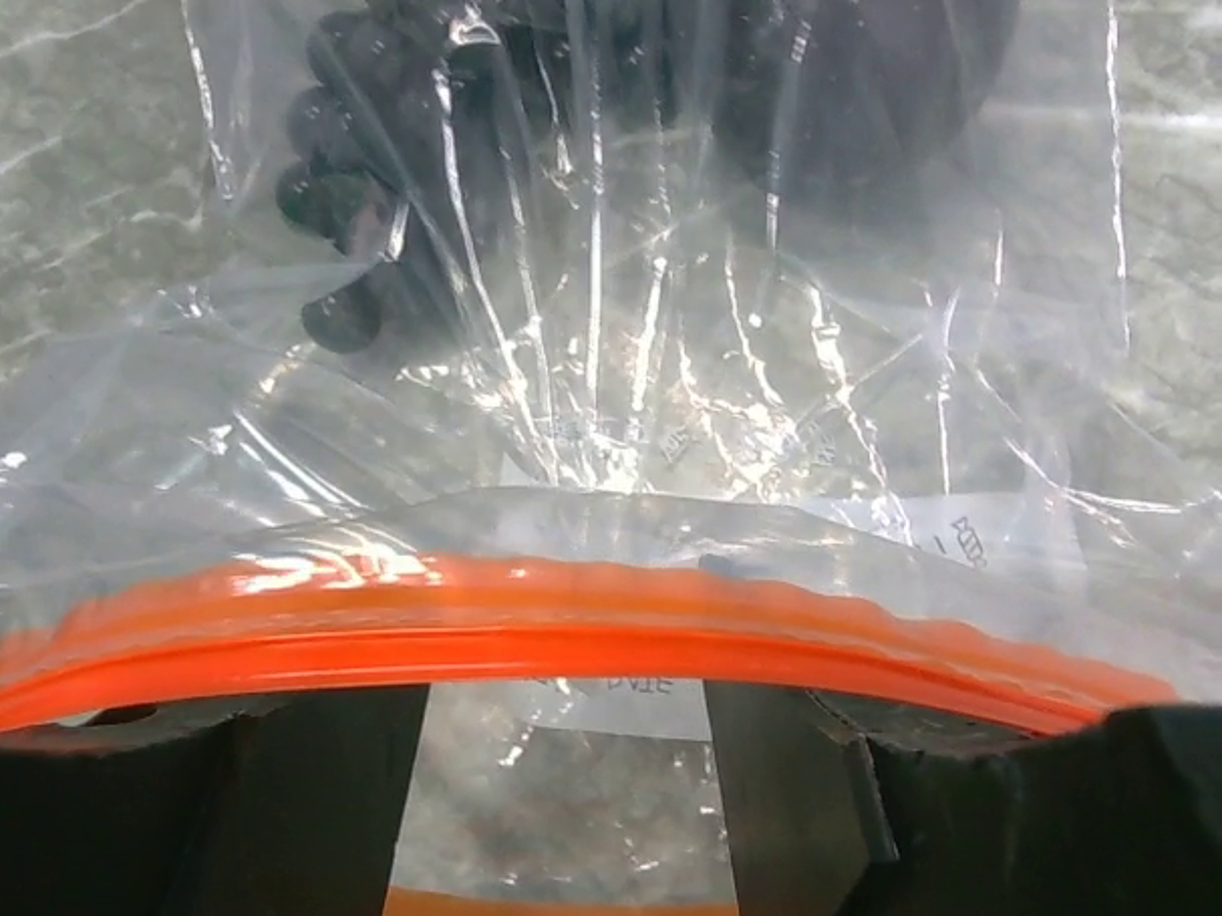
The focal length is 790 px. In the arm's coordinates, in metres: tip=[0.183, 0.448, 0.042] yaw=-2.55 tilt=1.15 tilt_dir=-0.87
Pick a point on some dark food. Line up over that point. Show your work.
Dark food: at (830, 99)
Going straight down, the gripper lands at: (600, 594)
Offset right in the picture ≈ 0.058 m
Offset up in the picture ≈ 0.117 m
Picture right, in the arm's axes = (cos(yaw), sin(yaw)) = (cos(-2.55), sin(-2.55)) = (-0.830, -0.558)
Picture up, in the arm's axes = (-sin(yaw), cos(yaw)) = (0.558, -0.830)
Move = offset right · picture right + offset up · picture up = 0.058 · (-0.830, -0.558) + 0.117 · (0.558, -0.830) = (0.017, -0.129) m
New position = tip + move = (0.183, 0.448) + (0.017, -0.129) = (0.200, 0.319) m
Distance to move = √(0.017² + (-0.129)²) = 0.130 m
Already lined up (within 0.02 m)? 0.130 ≥ 0.02, so no
